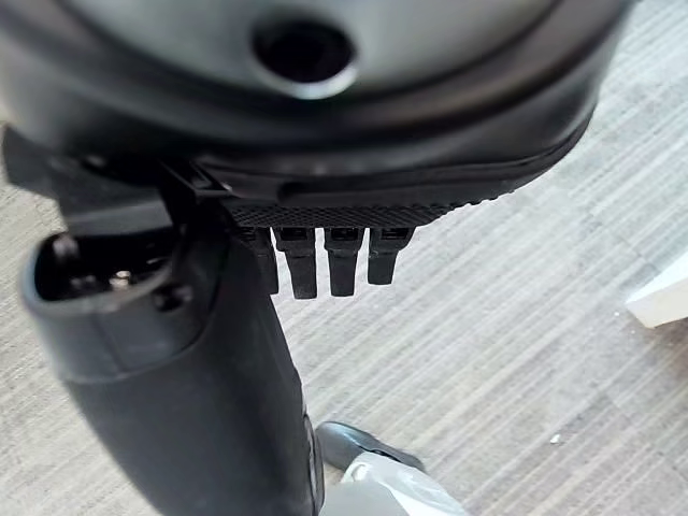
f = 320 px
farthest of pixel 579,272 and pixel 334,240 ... pixel 579,272
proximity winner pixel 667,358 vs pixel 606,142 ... pixel 667,358
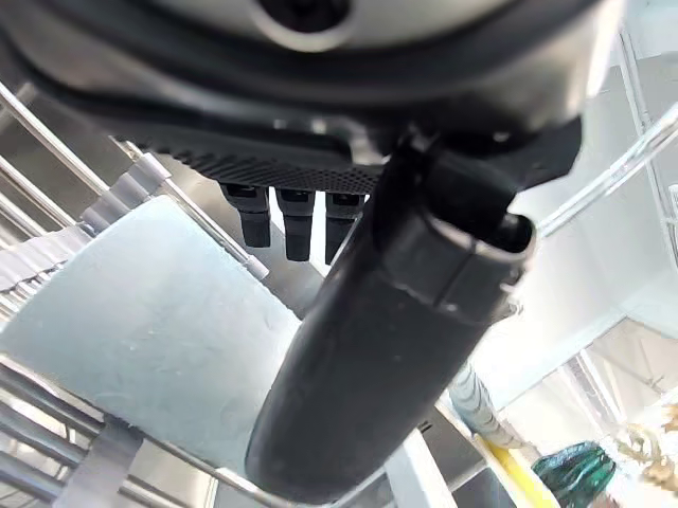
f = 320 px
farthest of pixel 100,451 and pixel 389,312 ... pixel 100,451
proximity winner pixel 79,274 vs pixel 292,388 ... pixel 292,388
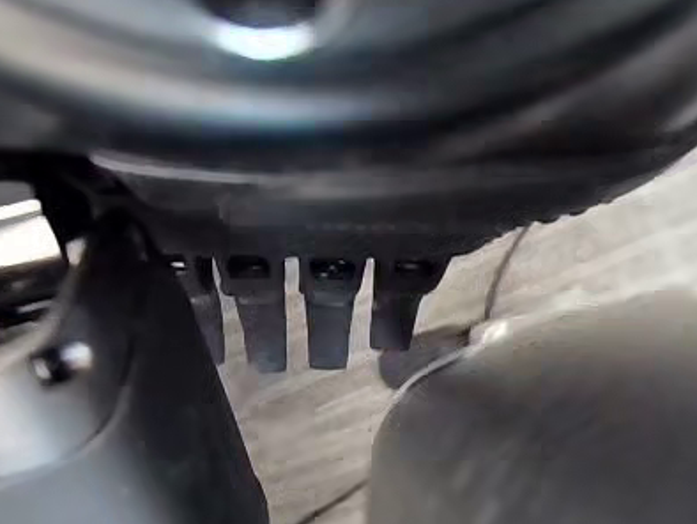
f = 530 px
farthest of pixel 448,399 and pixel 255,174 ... pixel 448,399
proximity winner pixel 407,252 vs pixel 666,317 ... pixel 407,252
